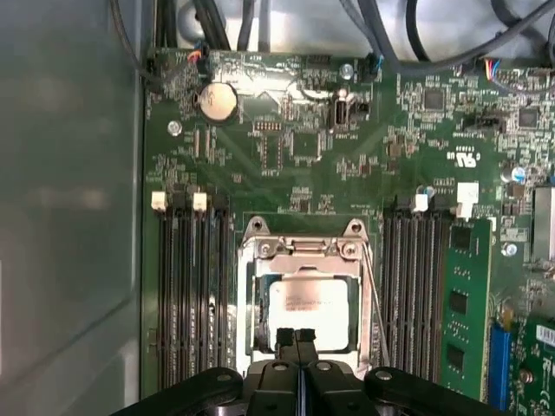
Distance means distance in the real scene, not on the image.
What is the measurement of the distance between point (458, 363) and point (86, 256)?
0.614 feet

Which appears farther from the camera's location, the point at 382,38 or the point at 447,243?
the point at 447,243

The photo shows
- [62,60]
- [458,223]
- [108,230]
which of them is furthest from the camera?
[458,223]

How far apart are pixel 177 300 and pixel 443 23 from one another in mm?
229

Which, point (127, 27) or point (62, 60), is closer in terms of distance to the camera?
point (62, 60)

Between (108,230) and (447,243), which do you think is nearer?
(108,230)

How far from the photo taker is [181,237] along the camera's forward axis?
18.6 cm

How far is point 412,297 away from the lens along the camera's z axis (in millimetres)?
195

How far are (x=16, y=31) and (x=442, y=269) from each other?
0.209 meters

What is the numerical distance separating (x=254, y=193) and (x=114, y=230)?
0.240 feet

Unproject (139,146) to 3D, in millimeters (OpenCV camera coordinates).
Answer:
(-73, -35, 184)

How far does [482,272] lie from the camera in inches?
6.61

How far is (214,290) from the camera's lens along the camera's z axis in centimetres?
18.9

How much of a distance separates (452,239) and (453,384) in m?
0.078

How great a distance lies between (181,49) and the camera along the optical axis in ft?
0.615

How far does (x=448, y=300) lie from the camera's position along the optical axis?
18.8 centimetres

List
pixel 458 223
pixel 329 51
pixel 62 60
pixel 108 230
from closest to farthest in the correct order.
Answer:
pixel 62 60
pixel 108 230
pixel 458 223
pixel 329 51

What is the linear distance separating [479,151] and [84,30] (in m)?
0.206

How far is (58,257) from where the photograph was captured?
0.368 feet

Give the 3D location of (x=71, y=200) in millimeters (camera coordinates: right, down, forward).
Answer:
(-72, -4, 120)

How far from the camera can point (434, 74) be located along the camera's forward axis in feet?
0.647

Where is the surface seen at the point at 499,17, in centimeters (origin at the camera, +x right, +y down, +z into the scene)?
(12.5, -10.8, 18.9)

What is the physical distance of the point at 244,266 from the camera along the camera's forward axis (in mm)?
189
